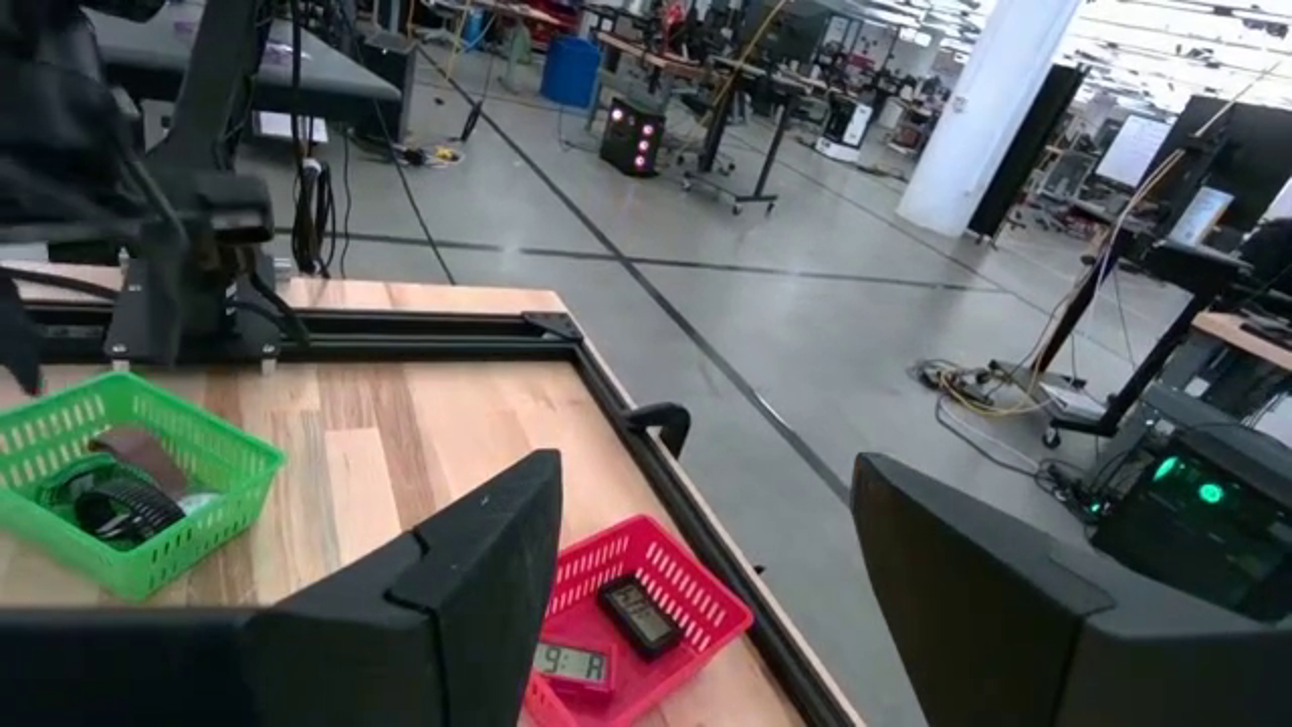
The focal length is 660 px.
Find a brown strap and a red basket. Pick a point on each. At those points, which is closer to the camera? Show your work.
Brown strap: pixel (128, 443), depth: about 44.8 cm
Red basket: pixel (634, 548), depth: about 49.4 cm
Comparison: 44.8 < 49.4
Answer: brown strap
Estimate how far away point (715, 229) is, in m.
4.62
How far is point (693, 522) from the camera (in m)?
0.57
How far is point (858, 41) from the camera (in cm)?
589.9
